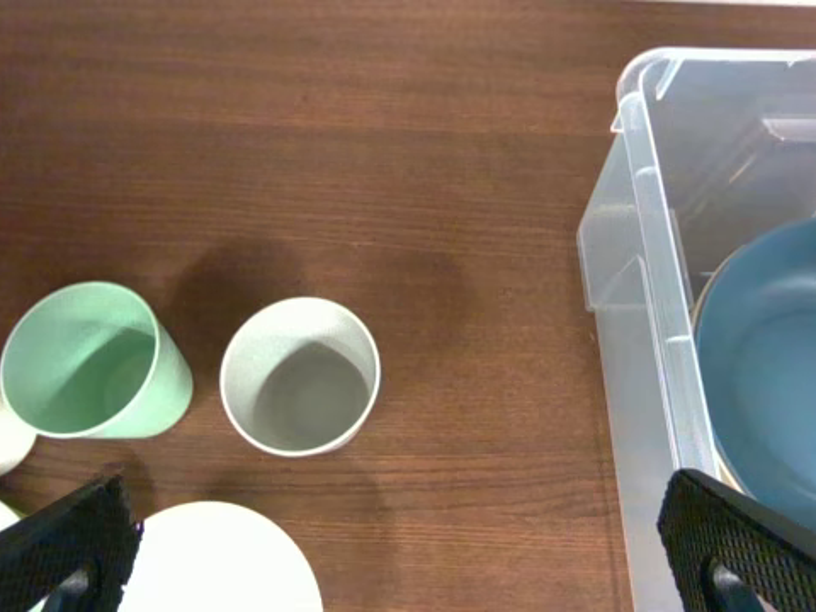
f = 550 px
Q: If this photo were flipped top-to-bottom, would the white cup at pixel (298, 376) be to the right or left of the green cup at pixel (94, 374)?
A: Right
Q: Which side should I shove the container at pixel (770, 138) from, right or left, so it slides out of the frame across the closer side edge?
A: Left
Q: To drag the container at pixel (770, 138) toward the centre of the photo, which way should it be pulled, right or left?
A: Left
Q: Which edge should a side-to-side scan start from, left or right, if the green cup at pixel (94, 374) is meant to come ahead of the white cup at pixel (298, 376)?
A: Left
